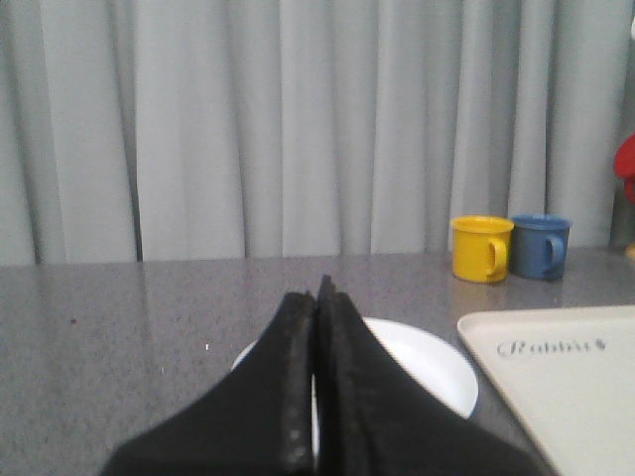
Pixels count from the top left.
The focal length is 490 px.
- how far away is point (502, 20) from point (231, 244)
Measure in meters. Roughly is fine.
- 0.51 m
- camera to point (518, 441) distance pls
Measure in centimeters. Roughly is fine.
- 32 cm
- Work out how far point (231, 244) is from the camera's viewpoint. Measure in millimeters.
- 732 mm
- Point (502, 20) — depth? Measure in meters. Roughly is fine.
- 0.69 m
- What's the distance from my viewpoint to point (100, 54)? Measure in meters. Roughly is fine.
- 0.66 m
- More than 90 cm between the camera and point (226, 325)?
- no
